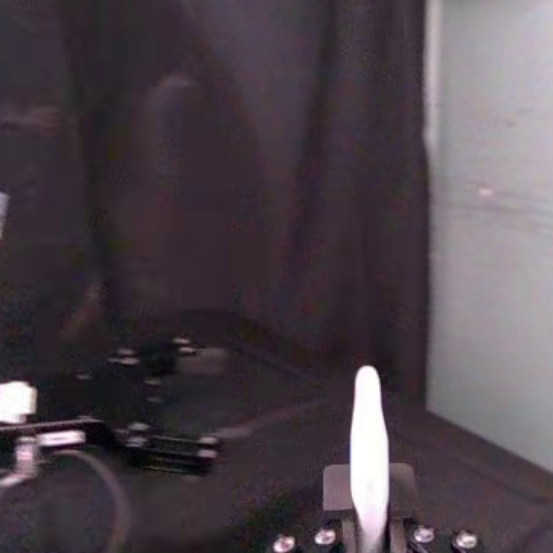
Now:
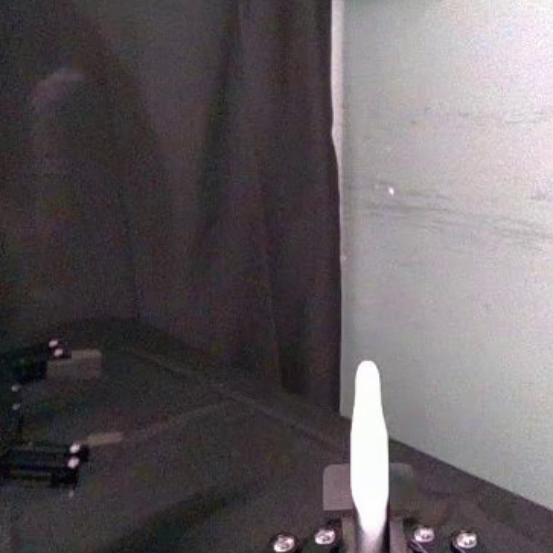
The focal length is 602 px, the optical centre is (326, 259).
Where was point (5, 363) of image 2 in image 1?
[140, 358]
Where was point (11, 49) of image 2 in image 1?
[129, 59]
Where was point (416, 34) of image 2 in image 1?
[516, 34]
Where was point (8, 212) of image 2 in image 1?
[122, 211]
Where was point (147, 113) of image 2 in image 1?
[248, 116]
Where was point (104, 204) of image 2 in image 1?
[207, 204]
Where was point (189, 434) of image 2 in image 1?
[297, 427]
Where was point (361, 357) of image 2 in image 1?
[450, 356]
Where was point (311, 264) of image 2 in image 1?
[403, 263]
